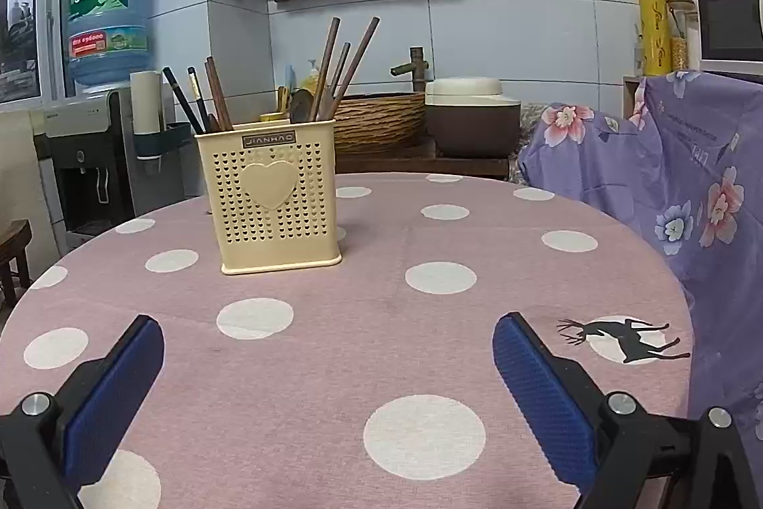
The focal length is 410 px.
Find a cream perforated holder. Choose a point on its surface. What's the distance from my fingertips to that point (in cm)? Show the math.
Where the fingertips would meet: pixel (331, 313), depth ≈ 12.9 cm
Cream perforated holder: pixel (268, 174), depth ≈ 40.8 cm
Forward = object depth - fingertip depth = 40.8 - 12.9 = 27.9 cm
Right of the fingertips ≈ -6.0 cm
Down from the fingertips ≈ -6.2 cm
Total distance = sqrt(forward^2 + right^2 + down^2) = sqrt(27.9^2 + (-6.0)^2 + (-6.2)^2) = 29.2 cm
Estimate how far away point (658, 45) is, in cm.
85.1
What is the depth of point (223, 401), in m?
0.25
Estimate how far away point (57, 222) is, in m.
1.10
